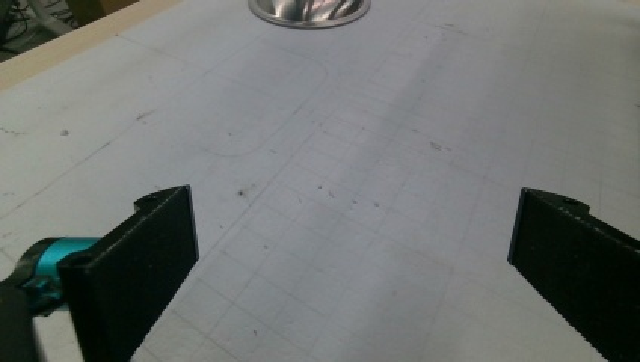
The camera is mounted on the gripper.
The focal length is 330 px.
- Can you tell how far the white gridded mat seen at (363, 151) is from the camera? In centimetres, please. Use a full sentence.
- The white gridded mat seen at (363, 151) appears at a camera distance of 24.6 centimetres.
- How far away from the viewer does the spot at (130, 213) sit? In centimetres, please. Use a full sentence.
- The spot at (130, 213) has a depth from the camera of 20.7 centimetres.
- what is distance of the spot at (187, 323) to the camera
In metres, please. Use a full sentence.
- Looking through the camera, the spot at (187, 323) is about 0.167 metres away.
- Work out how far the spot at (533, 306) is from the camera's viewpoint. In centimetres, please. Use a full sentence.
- The spot at (533, 306) is at a depth of 17.6 centimetres.
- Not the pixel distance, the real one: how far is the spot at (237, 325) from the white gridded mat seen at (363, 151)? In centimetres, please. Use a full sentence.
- distance from the spot at (237, 325) to the white gridded mat seen at (363, 151) is roughly 14.5 centimetres
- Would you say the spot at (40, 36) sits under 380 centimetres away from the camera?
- yep
